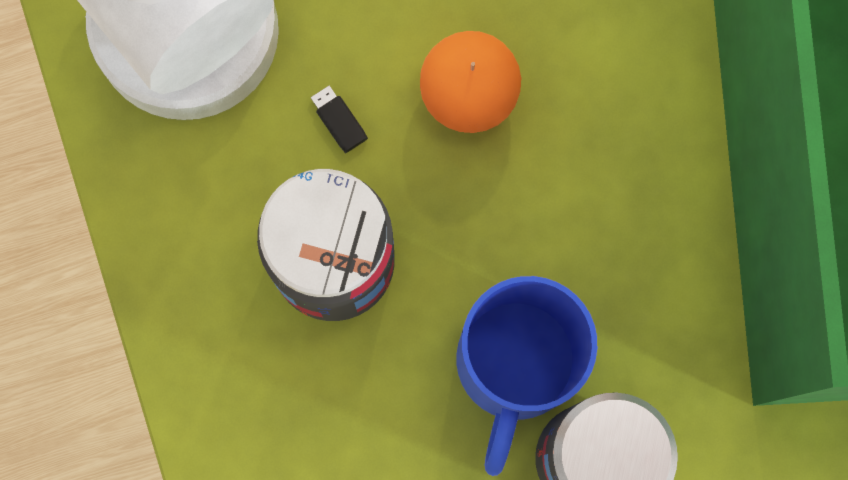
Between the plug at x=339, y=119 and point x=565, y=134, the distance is 0.14m.
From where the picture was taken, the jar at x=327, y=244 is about 0.78m away.
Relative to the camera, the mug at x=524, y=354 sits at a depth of 0.88m.
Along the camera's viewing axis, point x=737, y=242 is 0.89m out.
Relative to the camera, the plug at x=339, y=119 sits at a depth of 0.90m.
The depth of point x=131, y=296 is 0.89m.
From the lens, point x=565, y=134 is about 0.91m away.
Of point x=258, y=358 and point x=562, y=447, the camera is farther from point x=258, y=358.
